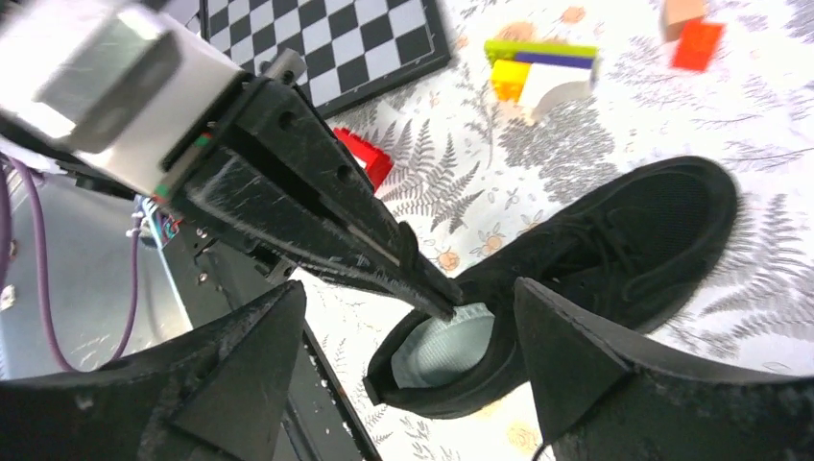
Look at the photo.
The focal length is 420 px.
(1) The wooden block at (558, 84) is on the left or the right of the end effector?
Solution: right
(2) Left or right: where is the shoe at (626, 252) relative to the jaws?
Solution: right
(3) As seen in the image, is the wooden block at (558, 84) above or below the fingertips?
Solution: Above.
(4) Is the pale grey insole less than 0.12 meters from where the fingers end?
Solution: No.
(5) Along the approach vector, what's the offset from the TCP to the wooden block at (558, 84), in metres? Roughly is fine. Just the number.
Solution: 0.23
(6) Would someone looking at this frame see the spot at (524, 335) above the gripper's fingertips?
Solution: No.
